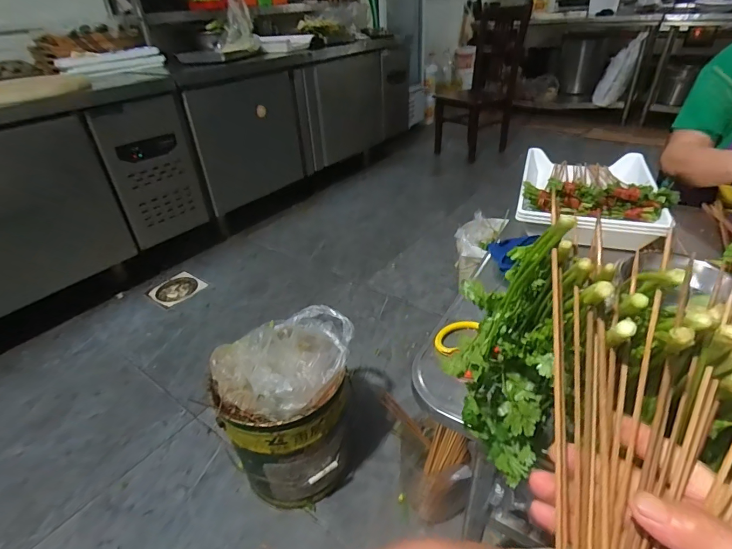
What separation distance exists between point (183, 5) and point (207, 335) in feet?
5.433

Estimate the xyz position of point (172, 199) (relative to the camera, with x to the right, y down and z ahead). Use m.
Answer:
(-0.791, -0.304, 1.636)

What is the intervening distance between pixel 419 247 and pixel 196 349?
0.995 meters

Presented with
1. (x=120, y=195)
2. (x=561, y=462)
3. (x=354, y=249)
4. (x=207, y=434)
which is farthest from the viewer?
(x=354, y=249)

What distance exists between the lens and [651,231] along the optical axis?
722 millimetres

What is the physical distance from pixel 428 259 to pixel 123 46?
1.672 metres

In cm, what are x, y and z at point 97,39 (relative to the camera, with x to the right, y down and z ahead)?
(-112.2, -98.2, 167.5)

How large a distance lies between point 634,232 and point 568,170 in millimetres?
340

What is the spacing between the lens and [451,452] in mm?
864

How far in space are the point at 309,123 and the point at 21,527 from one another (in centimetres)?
197.5

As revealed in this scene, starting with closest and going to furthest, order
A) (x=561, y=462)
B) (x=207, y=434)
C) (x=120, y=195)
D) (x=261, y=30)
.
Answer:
(x=561, y=462) < (x=207, y=434) < (x=120, y=195) < (x=261, y=30)

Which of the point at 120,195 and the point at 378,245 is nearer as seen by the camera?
the point at 120,195

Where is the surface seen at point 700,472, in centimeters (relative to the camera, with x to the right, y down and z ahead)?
(18.2, 10.8, 21.8)

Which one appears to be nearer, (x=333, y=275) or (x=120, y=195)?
(x=120, y=195)

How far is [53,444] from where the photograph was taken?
1.087m

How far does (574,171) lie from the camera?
101.4 cm

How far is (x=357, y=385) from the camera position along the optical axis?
1280mm

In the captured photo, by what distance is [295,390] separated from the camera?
2.574 feet

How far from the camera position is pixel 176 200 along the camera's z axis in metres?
1.648

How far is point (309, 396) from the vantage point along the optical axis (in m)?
0.791

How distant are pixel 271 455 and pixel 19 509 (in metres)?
0.657

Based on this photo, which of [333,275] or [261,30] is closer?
[333,275]

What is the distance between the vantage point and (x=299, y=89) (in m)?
2.068
